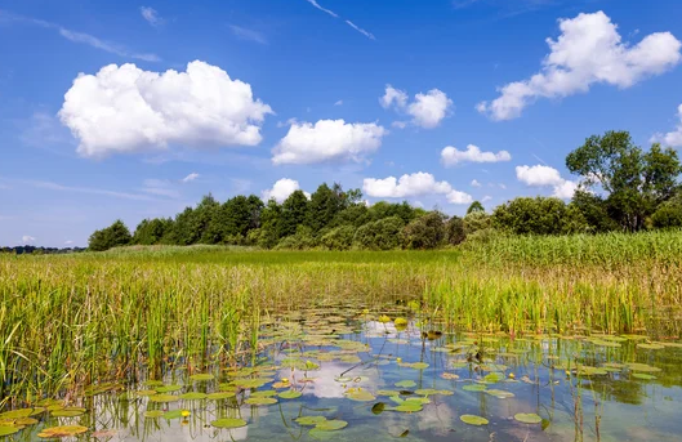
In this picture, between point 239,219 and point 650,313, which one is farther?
point 239,219

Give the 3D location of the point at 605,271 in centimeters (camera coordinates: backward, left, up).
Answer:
(-1647, -944, -181)

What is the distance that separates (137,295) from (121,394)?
3404mm

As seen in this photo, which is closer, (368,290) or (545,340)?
(545,340)

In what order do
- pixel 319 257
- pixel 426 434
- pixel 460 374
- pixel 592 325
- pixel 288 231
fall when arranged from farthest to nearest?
pixel 288 231 → pixel 319 257 → pixel 592 325 → pixel 460 374 → pixel 426 434

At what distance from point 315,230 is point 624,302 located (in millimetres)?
62919

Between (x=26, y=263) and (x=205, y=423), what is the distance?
15632 millimetres

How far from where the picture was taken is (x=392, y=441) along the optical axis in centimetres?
386

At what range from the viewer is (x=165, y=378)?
225 inches

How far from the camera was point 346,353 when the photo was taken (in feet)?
22.1

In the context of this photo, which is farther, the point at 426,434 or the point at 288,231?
the point at 288,231

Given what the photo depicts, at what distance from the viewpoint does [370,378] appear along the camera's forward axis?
5624 mm

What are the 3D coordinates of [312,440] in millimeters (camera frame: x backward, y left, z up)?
(-3905, 238, -1845)

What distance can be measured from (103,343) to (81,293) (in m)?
3.11

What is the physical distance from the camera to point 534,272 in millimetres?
16774

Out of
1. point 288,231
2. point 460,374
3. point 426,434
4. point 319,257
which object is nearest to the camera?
point 426,434

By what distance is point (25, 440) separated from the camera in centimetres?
393

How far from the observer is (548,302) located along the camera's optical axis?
8.97m

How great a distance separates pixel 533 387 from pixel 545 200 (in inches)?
1609

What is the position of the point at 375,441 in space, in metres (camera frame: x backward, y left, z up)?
(-3.87, -0.29, -1.84)

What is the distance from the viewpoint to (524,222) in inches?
1639

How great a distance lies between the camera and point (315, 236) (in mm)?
65551

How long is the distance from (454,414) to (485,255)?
56.1ft
